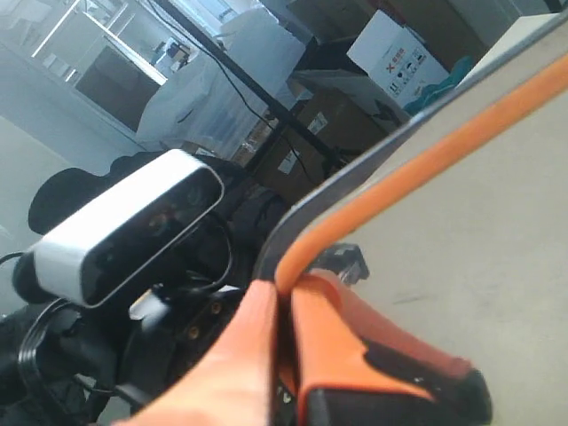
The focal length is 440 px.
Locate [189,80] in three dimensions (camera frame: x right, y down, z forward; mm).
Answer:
(-396, -485, 1864)

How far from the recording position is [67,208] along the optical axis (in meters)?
1.180

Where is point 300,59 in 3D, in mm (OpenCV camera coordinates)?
(79, -613, 1983)

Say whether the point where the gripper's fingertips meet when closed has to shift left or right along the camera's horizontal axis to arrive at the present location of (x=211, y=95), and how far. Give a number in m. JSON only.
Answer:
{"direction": "left", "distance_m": 0.298}

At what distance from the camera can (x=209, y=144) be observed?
1851mm

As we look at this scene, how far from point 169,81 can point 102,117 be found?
44.1 cm

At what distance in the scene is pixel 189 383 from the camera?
7.2cm

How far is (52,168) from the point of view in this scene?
1.345 meters

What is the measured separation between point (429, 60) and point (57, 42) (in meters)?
1.904

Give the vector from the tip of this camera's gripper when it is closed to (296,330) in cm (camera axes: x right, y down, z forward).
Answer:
(0.1, -0.6, -3.1)

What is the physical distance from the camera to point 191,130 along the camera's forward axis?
1861 mm

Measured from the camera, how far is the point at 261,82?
6.318 ft

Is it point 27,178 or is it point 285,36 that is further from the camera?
point 285,36

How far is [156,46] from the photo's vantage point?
2.745 metres

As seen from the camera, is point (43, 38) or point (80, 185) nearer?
point (80, 185)

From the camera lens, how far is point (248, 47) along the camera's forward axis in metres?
1.904

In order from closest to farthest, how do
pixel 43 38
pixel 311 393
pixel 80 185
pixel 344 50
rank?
1. pixel 311 393
2. pixel 80 185
3. pixel 344 50
4. pixel 43 38

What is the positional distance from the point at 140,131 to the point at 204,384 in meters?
1.968

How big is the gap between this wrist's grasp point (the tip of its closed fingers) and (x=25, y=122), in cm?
149.7

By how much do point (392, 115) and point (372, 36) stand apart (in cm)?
33.9

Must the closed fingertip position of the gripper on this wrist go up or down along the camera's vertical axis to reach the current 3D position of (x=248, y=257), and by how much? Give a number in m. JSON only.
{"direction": "down", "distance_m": 0.121}

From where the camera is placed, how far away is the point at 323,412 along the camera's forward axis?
0.198 feet

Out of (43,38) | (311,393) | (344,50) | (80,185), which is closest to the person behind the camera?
(311,393)

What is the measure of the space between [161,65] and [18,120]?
1456mm

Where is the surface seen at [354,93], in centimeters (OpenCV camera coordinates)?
(29.3, -41.2, 178.9)

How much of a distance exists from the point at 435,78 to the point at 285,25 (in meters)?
0.922

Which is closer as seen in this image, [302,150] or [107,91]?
[302,150]
